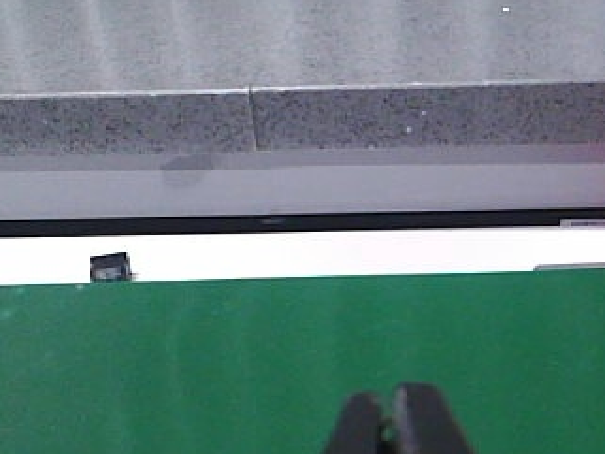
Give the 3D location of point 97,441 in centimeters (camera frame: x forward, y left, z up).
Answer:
(30.9, 6.5, -6.9)

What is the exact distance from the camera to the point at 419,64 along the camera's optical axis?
54.1cm

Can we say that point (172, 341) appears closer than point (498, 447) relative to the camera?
No

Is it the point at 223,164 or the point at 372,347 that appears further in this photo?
the point at 223,164

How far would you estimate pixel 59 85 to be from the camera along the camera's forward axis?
565 millimetres

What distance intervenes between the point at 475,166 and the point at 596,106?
81 mm

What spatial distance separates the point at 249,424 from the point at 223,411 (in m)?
0.01

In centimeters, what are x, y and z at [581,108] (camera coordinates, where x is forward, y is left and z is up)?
(49.8, -15.3, 6.5)

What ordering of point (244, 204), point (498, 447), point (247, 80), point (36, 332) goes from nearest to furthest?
point (498, 447)
point (36, 332)
point (247, 80)
point (244, 204)

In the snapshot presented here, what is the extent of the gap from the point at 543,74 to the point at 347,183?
0.14m

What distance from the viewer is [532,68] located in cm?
51.6

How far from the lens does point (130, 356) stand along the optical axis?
349mm

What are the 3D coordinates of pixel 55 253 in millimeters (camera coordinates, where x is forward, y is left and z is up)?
(582, 149, -16)

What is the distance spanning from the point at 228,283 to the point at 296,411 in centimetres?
9.1

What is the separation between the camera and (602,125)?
500 millimetres

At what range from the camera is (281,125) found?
534 millimetres

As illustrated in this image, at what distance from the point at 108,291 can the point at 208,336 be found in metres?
0.06

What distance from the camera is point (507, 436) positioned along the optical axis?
287 mm

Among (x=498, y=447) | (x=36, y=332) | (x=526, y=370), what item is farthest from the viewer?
(x=36, y=332)

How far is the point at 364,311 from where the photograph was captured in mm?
359

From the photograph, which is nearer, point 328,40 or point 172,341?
point 172,341

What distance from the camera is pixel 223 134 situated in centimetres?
54.4

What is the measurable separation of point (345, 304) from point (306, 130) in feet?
0.62
